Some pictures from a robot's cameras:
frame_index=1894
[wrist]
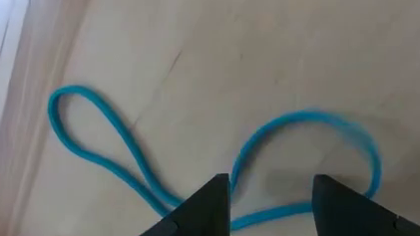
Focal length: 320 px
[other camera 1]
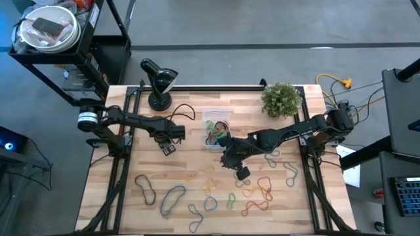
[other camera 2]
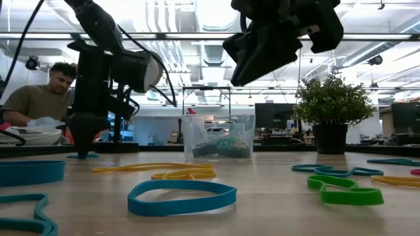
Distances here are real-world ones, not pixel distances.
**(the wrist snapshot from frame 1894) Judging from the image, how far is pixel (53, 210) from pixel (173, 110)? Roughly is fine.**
Somewhere around 89 mm.

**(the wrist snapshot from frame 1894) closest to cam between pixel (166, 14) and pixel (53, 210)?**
Pixel (166, 14), by the look of it.

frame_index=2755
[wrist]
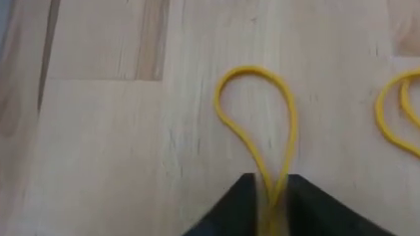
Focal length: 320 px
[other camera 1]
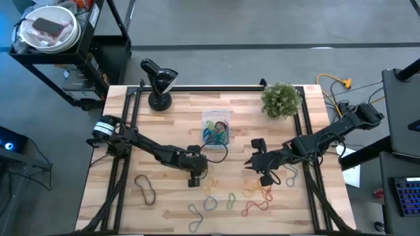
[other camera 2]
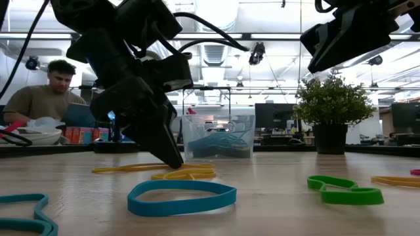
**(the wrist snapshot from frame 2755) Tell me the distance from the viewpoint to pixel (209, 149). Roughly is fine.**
114 mm, roughly.

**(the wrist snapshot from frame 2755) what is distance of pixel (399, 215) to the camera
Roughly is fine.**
Around 102 mm.

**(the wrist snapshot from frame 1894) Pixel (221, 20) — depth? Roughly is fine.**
Roughly 96 mm.

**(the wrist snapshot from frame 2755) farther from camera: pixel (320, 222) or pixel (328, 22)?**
Pixel (328, 22) is further away.

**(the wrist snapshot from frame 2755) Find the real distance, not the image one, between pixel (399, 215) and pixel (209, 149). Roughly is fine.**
About 69 mm, straight-line.

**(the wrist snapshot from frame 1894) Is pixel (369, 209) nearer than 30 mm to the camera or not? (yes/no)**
No.

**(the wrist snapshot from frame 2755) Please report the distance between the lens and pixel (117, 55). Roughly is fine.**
126 mm, roughly.

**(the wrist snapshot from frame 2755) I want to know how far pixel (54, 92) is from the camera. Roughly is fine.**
Its depth is about 125 mm.

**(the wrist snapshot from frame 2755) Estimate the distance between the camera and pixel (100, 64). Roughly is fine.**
It's about 126 mm away.

